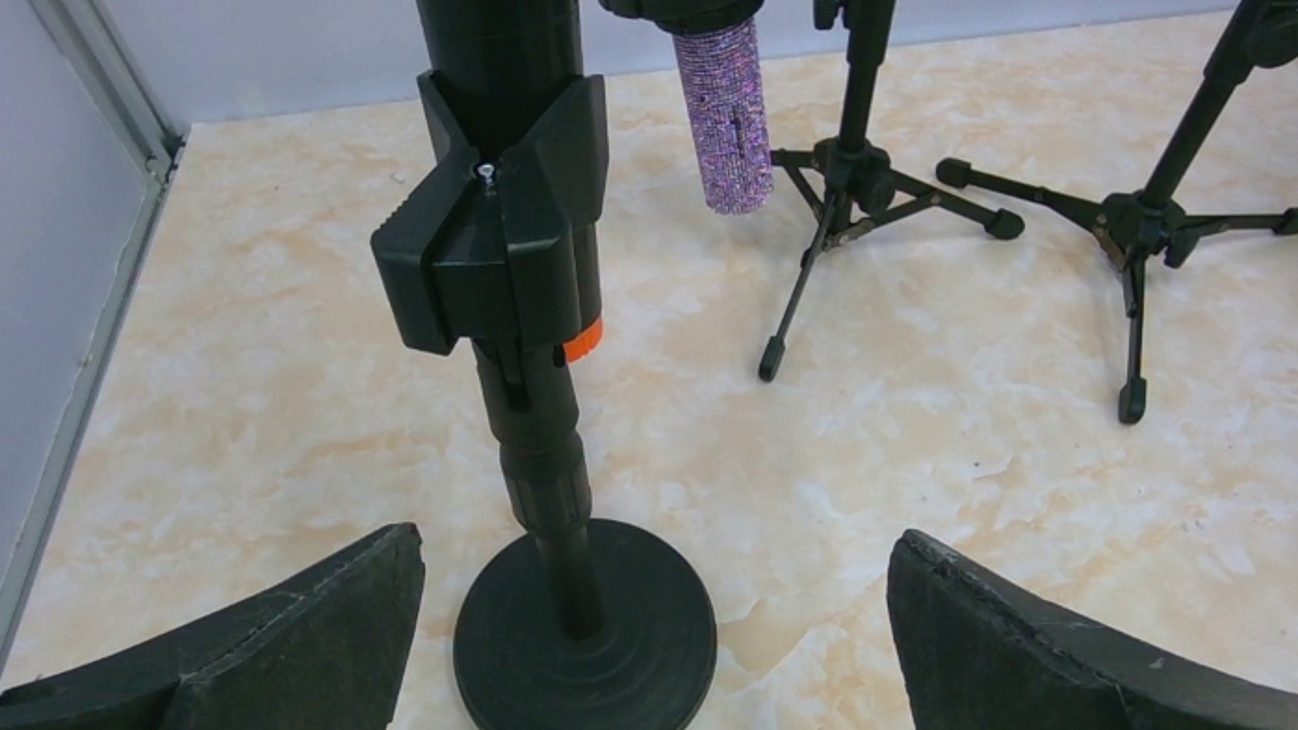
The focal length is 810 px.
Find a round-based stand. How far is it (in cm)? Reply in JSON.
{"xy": [582, 704], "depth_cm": 31.2}
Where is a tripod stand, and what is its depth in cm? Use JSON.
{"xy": [1139, 223], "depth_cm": 42.7}
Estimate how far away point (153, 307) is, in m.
0.479
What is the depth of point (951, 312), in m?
0.450
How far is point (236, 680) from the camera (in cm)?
8.4
